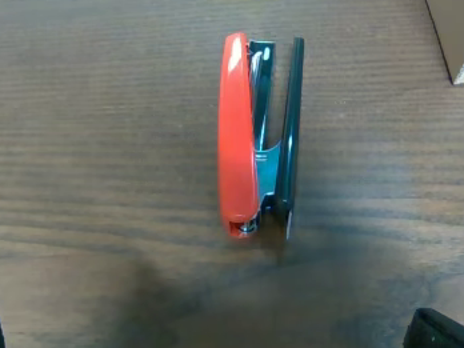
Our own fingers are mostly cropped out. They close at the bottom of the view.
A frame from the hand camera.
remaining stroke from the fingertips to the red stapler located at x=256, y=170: 9 cm
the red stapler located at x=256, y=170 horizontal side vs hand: right
